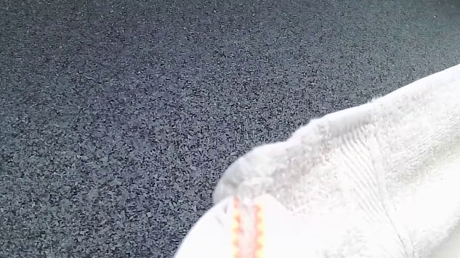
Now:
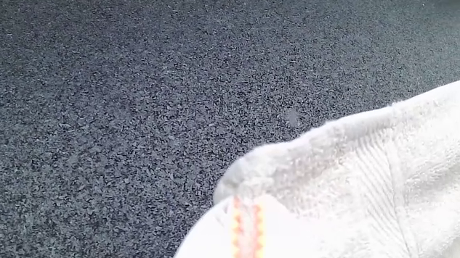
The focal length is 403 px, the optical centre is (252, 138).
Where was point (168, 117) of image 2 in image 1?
[190, 147]
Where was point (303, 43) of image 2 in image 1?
[321, 64]
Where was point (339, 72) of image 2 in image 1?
[356, 91]
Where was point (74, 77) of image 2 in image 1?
[90, 106]
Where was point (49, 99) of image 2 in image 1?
[65, 129]
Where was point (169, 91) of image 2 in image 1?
[189, 119]
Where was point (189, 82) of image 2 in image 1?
[208, 109]
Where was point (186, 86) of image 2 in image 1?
[206, 113]
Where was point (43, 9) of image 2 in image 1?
[54, 31]
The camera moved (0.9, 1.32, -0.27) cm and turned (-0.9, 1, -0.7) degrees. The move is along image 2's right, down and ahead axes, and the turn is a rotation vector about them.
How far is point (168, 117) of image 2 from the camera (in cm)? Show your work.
Same point in image 1: (190, 147)
Lens distortion: small
Without the rotation = (190, 147) rotated by (0.9, -1, 0.7) degrees = (183, 140)
Shift in y = 140 - 117 = 23 px
Pixels from centre = 140 - 138 = 2 px
Depth = (focal length * move down - pixels from centre * move ahead) / shift = (403 * 1.32 - 2 * (-0.27)) / 23 = (531.96 - (-0.54)) / 23 = 532.5 / 23 = 23.2 cm
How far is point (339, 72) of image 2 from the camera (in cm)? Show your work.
Same point in image 1: (356, 91)
Lens distortion: too large to triangulate
Depth by eye ~ 31.5 cm
